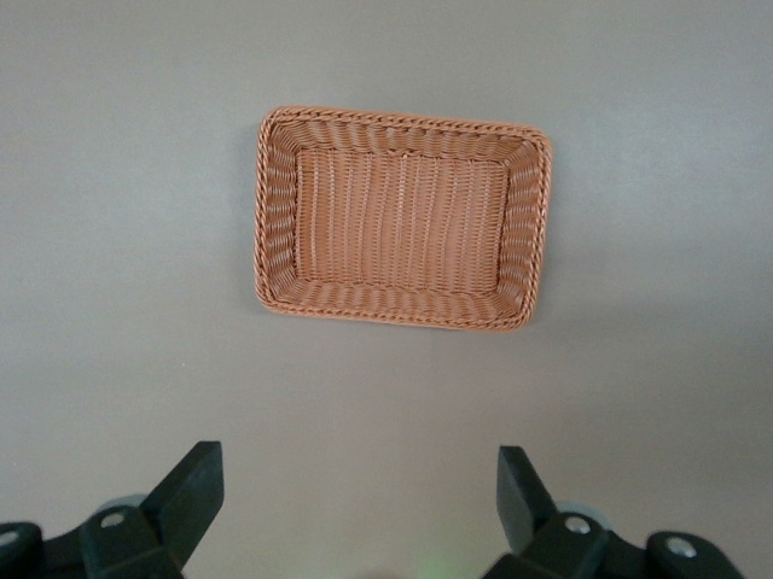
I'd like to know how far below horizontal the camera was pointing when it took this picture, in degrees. 81
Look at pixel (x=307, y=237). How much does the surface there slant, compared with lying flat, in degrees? 0
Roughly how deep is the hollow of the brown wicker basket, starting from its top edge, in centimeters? 6.5
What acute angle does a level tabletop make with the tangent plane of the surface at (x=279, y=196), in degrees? 68
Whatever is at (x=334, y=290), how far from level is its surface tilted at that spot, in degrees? 62
